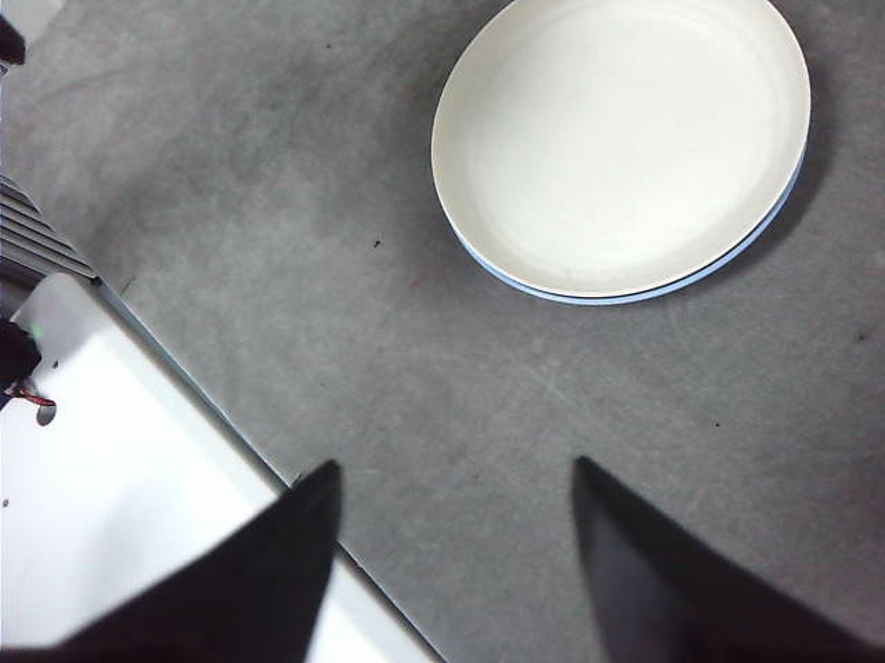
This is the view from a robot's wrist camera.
Question: Should the white plate at <622, 138> go left or right if it is to be horizontally centred in this photo?
Answer: left

Question: gripper needs to close in on the white plate at <622, 138> — up or down in the frame?
Answer: up

Question: Image question: is the blue plate at <629, 296> up or down from the white plate at <622, 138>?
Answer: down

Question: Which way should the gripper move sideways to get away from the blue plate at <629, 296>, left or right?
Answer: left

Question: Would going 10 centimetres forward take the gripper's fingertips beyond the blue plate at <629, 296>?
Answer: no

